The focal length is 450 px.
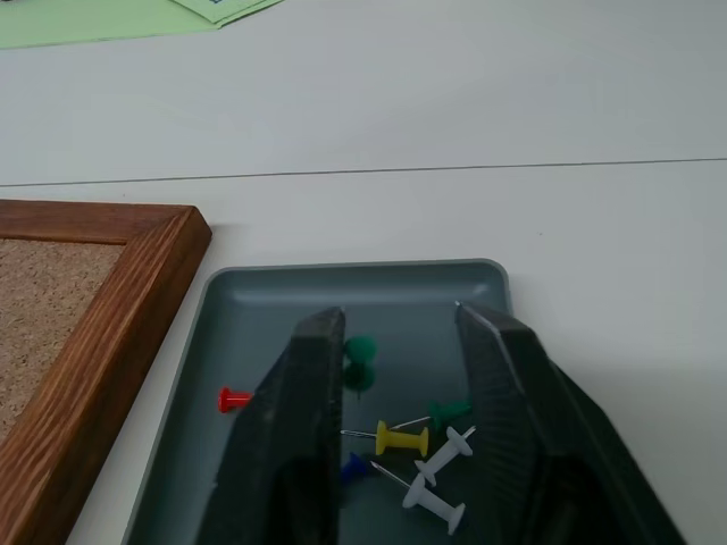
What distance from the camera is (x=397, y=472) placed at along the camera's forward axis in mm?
123

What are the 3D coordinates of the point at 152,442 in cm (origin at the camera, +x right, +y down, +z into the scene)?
(-6.4, 5.3, 13.9)

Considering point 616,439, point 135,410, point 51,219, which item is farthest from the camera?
point 51,219

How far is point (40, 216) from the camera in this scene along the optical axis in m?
0.19

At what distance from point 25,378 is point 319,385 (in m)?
0.13

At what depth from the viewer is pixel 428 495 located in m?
0.12

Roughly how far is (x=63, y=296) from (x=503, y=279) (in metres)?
0.16

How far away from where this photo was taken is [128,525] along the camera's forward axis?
0.378 ft

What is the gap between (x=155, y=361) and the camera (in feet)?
0.51

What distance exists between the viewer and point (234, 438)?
64 millimetres

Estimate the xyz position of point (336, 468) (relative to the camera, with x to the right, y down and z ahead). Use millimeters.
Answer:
(-3, 29, 67)

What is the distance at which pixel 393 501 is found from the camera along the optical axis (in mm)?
120

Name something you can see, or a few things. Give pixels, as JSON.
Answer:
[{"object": "tray", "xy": [353, 274]}]

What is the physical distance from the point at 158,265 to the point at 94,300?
0.082 feet

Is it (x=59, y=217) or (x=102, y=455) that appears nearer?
(x=102, y=455)

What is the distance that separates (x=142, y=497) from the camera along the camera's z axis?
119mm

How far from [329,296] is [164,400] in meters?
0.07

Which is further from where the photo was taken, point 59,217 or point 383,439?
point 59,217
